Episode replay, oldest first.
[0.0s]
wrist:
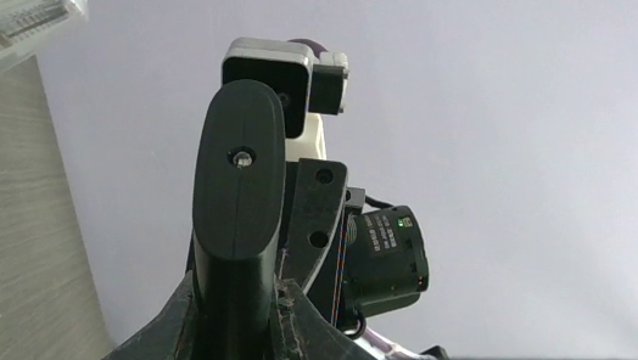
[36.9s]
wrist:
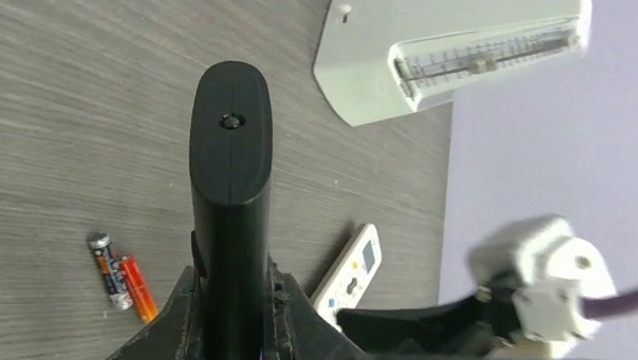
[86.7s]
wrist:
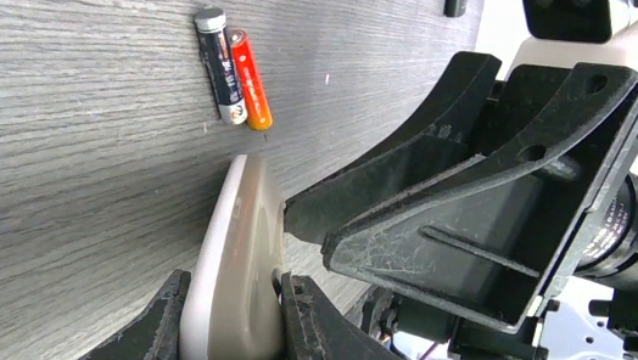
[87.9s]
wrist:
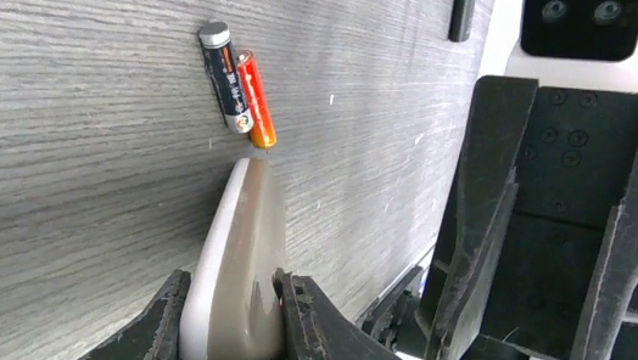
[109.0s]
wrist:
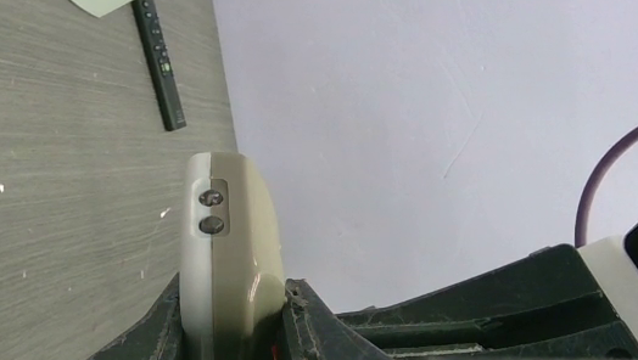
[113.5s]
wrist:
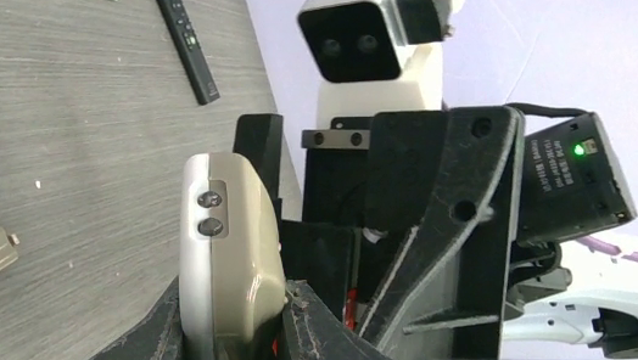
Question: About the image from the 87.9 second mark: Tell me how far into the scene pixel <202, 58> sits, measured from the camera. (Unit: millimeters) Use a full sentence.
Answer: Pixel <202, 58> is at a depth of 182 mm.

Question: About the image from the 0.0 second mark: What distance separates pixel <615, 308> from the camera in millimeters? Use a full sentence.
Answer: The camera sees pixel <615, 308> at a depth of 882 mm.

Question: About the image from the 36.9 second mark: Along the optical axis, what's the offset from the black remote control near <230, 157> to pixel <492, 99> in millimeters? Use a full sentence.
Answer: The range offset of pixel <492, 99> beyond the black remote control near <230, 157> is 779 mm.

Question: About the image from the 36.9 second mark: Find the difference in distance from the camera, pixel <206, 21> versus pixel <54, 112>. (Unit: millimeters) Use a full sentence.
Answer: The difference in camera distance, pixel <206, 21> minus pixel <54, 112>, is 99 mm.

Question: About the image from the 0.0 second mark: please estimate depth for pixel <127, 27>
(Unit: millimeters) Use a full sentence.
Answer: Seen from the camera, pixel <127, 27> lies at a depth of 807 mm.

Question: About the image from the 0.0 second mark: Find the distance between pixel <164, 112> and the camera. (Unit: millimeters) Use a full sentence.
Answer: The depth of pixel <164, 112> is 813 mm.

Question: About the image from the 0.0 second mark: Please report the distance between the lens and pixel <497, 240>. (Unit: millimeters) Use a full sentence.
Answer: Along the camera's viewing axis, pixel <497, 240> is 865 mm out.

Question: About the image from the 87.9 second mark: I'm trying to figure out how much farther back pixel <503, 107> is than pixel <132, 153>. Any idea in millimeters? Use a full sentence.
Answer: The depth gap between pixel <132, 153> and the farther pixel <503, 107> is 49 mm.

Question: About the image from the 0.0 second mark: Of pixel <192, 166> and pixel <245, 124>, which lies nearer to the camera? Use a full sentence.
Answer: Of pixel <192, 166> and pixel <245, 124>, nearest the camera position is pixel <245, 124>.

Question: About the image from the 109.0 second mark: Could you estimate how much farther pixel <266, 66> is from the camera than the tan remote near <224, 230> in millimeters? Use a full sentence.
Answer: The camera's distance to pixel <266, 66> is greater than its distance to the tan remote near <224, 230> by 761 mm.

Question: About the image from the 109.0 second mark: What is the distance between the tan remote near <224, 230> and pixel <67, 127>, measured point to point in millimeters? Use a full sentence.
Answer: The distance from the tan remote near <224, 230> to pixel <67, 127> is 372 mm.

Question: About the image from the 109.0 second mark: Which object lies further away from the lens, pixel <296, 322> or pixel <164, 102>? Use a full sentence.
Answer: Comparing pixel <296, 322> with pixel <164, 102>, the object at greater depth is pixel <164, 102>.

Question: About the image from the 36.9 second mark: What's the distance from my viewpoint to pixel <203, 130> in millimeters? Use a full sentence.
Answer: Pixel <203, 130> appears at a camera distance of 91 mm.

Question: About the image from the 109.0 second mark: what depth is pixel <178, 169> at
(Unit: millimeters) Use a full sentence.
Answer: The depth of pixel <178, 169> is 617 mm.

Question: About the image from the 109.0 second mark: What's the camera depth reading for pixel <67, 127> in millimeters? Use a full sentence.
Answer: Along the camera's viewing axis, pixel <67, 127> is 421 mm out.

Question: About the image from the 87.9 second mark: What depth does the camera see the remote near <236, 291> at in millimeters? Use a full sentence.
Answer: The range from the camera to the remote near <236, 291> is 106 mm.

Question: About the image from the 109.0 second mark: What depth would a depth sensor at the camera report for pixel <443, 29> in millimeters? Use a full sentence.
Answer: Pixel <443, 29> lies at roughly 825 mm from the camera.

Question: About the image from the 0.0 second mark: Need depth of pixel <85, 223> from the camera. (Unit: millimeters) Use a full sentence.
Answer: The photo places pixel <85, 223> at a depth of 797 mm.

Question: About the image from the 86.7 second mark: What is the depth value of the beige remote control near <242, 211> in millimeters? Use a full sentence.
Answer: The camera is separated from the beige remote control near <242, 211> by 147 mm.

